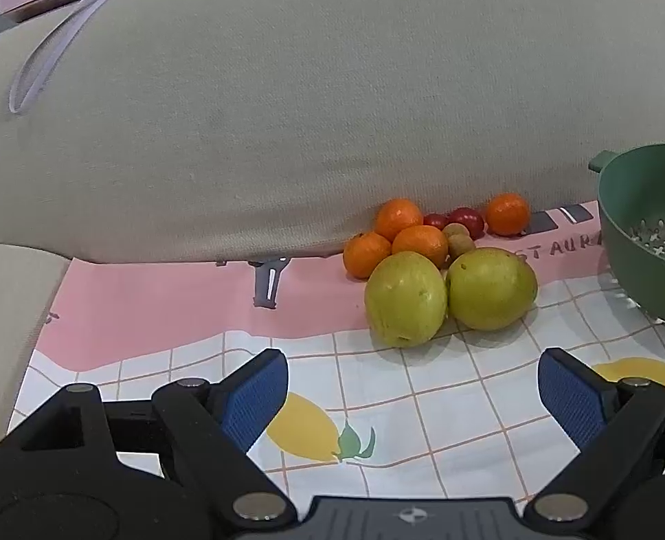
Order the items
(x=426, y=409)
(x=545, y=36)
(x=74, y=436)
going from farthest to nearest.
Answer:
(x=545, y=36) → (x=426, y=409) → (x=74, y=436)

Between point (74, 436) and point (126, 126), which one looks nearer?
point (74, 436)

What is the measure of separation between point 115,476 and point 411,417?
27.9 cm

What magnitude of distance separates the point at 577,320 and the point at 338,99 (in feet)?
0.91

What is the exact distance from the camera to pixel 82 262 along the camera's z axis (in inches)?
19.38

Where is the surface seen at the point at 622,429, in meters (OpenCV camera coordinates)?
(0.047, 0.028, 0.074)

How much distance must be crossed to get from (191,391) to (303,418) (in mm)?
238

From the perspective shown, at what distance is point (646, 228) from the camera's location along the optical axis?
0.40m

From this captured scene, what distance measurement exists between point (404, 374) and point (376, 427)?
4.6cm

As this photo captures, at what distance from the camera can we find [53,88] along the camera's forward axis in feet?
1.46

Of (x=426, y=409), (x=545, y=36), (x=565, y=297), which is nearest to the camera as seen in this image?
(x=426, y=409)

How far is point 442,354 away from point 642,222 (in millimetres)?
223

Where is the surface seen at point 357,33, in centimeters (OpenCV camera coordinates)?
(1.8, -21.2, 43.1)

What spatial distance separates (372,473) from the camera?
0.30 meters

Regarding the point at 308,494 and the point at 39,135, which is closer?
the point at 308,494

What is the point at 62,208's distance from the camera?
48.6cm

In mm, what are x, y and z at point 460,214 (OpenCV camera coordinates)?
(120, -52, 471)

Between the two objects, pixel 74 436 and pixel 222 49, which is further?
pixel 222 49

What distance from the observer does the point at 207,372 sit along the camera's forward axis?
35.6 cm

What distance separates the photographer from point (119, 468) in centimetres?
7.0

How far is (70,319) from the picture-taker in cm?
42.3

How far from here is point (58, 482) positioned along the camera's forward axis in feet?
0.21

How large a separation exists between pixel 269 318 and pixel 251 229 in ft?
0.37
